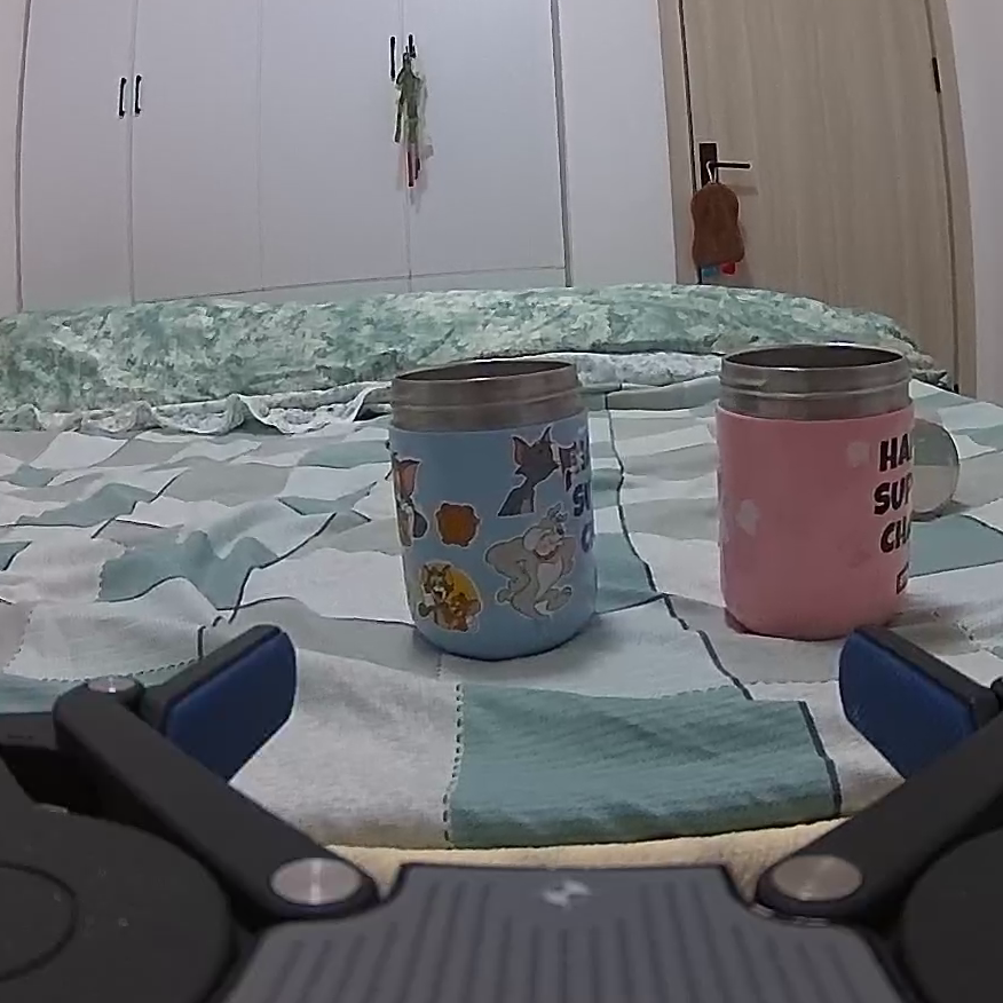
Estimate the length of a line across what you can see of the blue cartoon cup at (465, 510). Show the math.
Physical size: about 7.8 cm
Endpoints: (396, 514), (590, 504)
Apparent size = sqrt((590 - 396)^2 + (514 - 504)^2) = 194 px
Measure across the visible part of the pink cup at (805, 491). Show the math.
Physical size: about 8.0 cm
Endpoints: (717, 493), (911, 490)
Apparent size = sqrt((911 - 717)^2 + (493 - 490)^2) = 194 px
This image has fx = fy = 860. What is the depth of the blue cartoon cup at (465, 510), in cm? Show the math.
Distance = focal length * physical size / apparent size = 860 * 7.8 / 194 = 34.6 cm
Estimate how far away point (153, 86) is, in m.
2.255
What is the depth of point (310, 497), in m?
0.683
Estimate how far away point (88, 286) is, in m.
2.318
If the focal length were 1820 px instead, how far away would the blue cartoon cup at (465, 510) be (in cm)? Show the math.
Distance = focal length * physical size / apparent size = 1820 * 7.8 / 194 = 73.2 cm
